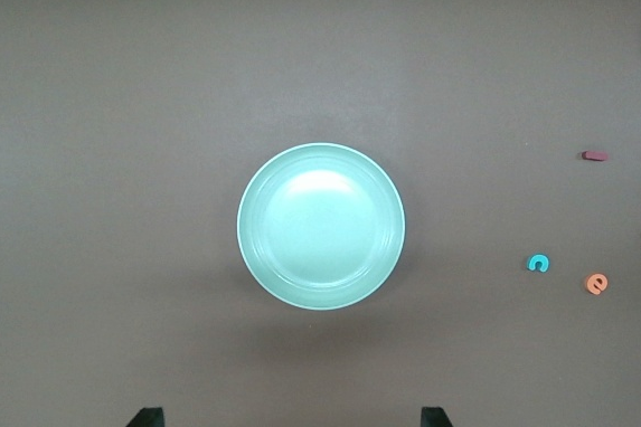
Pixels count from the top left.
The width of the mint-green plate is twenty centimetres.
